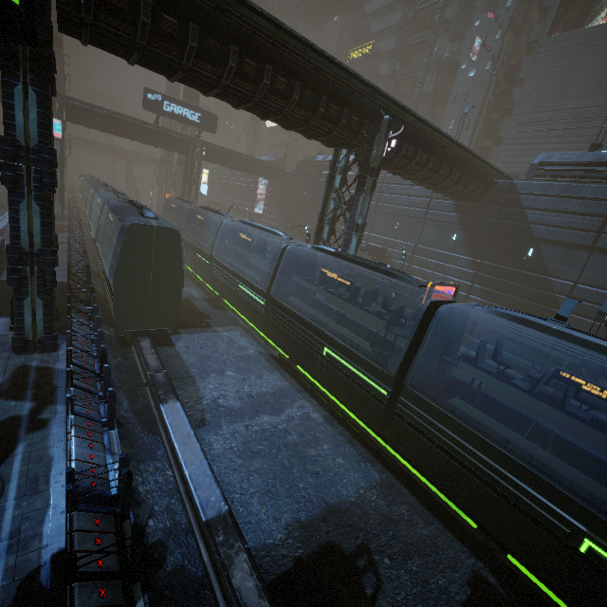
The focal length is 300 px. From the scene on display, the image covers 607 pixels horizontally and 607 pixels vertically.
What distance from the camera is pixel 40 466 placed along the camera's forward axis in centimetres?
670

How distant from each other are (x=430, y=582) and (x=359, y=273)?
10.4 m

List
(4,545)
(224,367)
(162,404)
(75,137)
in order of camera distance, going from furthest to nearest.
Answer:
(75,137)
(224,367)
(162,404)
(4,545)

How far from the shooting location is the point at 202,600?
588 centimetres

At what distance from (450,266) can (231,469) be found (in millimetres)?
23607

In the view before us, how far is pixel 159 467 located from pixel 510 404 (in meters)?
12.3

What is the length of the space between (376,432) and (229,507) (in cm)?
630

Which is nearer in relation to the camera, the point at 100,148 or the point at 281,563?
the point at 281,563

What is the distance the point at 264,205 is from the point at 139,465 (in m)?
46.1

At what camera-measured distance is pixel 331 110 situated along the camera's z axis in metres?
13.1

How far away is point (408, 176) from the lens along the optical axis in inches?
793

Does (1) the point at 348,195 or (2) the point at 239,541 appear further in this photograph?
(1) the point at 348,195

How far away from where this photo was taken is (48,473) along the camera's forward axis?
6.59m

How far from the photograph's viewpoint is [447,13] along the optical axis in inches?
1523

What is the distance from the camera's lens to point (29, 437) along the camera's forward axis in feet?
24.0

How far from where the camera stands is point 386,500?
30.0 ft

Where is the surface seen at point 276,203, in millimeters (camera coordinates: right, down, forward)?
(-4242, -15701, 47625)

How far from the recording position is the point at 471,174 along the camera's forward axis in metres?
20.7

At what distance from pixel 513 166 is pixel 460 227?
44.3 feet

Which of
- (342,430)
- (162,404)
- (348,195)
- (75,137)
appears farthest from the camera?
(75,137)

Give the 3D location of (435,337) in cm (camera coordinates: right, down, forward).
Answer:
(399, 102, 916)

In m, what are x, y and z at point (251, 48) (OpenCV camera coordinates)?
(-1.79, -8.80, 10.48)

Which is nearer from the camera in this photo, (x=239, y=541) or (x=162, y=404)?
(x=239, y=541)
